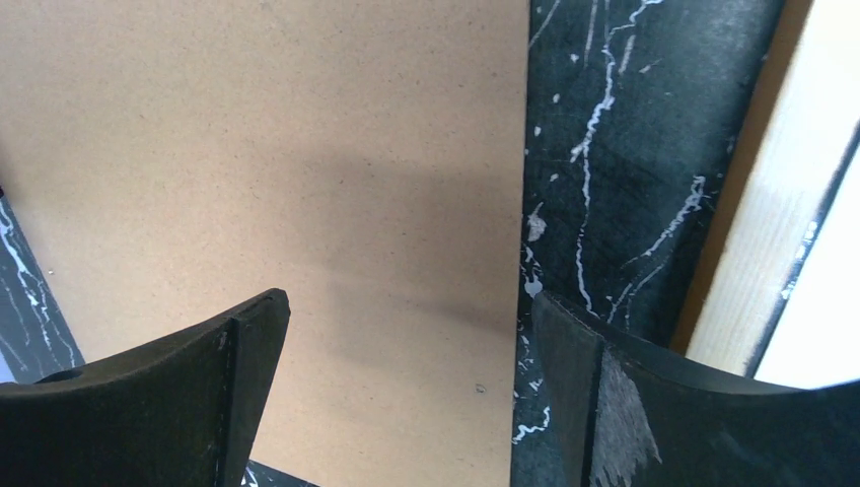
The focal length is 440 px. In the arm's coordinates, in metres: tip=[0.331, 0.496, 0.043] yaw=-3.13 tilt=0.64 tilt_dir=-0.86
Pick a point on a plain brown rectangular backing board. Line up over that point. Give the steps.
Plain brown rectangular backing board: pixel (255, 146)
Spot straight below the gripper: (431, 276)
Offset right in the image ≈ -0.075 m
Offset up in the image ≈ 0.044 m
Image right, in the arm's axes = (cos(yaw), sin(yaw)) = (cos(-3.13), sin(-3.13)) = (-1.000, -0.012)
Image up, in the arm's axes = (-sin(yaw), cos(yaw)) = (0.012, -1.000)
Move = offset right × image right + offset up × image up = -0.075 × (-1.000, -0.012) + 0.044 × (0.012, -1.000) = (0.076, -0.043) m
Goal = tip + move = (0.331, 0.496) + (0.076, -0.043) = (0.407, 0.453) m
Length of the move = √(0.076² + (-0.043)²) = 0.087 m
Lined up before the move (within 0.02 m)? 0.087 ≥ 0.02, so no
